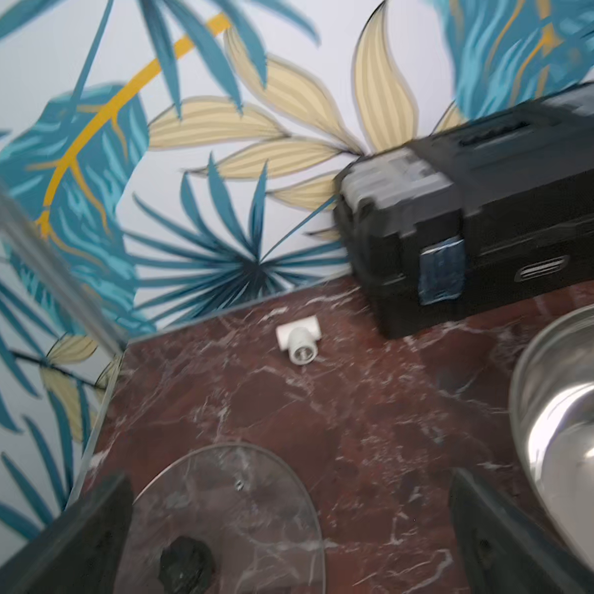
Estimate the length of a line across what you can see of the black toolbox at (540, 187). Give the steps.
True size ≈ 23.8 cm
Opposite edges: (516, 106), (570, 284)
Size in the image = √((570 − 516)² + (284 − 106)²) = 186 px
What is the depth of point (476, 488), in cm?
8.4
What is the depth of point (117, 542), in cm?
8.8
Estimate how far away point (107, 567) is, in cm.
8.4
